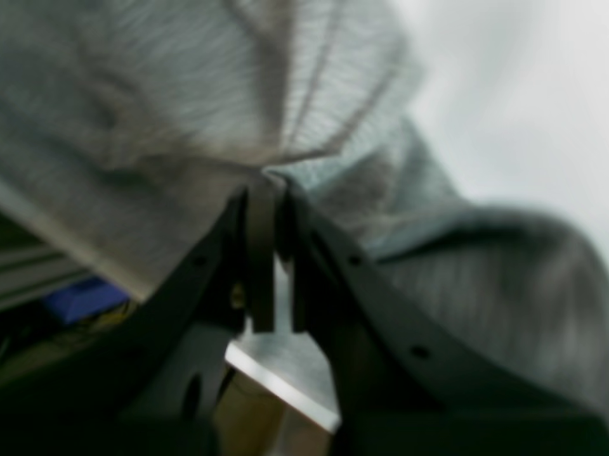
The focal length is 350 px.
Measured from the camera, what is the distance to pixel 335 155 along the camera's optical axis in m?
0.153

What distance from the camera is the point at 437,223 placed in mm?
158

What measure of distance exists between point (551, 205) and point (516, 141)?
0.031 meters

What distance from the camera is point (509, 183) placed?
15.3cm

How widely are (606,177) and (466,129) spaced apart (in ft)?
0.187

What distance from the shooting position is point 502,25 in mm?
154

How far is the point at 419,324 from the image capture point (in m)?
0.065

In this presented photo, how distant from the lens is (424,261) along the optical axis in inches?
6.38

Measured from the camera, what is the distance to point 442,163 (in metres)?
0.155

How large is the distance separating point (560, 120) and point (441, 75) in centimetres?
5.0

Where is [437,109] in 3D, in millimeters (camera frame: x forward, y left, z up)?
(152, -56, 50)

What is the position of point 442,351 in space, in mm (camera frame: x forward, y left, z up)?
(59, -23, -20)

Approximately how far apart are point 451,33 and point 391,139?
4.9cm

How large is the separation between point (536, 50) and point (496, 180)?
0.057 metres

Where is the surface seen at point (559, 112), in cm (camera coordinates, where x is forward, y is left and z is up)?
(14.6, -10.1, 4.6)

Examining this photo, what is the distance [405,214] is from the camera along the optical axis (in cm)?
15.8

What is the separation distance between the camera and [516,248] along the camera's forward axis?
0.158 m

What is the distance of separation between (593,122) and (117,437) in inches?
7.36
